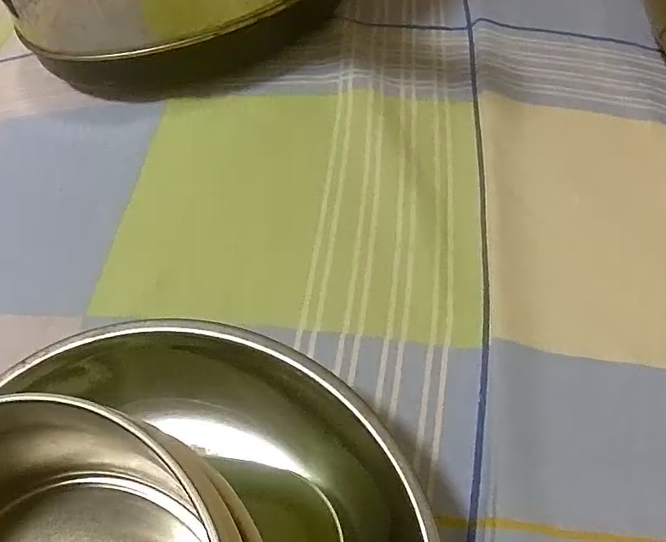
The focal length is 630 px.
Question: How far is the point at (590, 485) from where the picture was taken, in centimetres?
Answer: Looks like 21.3 cm.

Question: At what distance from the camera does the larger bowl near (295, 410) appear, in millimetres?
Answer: Roughly 215 mm from the viewpoint.

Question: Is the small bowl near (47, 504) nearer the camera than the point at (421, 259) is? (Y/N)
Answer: Y.

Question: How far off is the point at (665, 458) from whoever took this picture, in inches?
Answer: 8.4 in or so.

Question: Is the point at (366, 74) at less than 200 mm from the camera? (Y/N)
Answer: N.

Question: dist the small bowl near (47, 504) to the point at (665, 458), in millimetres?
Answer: Roughly 216 mm.

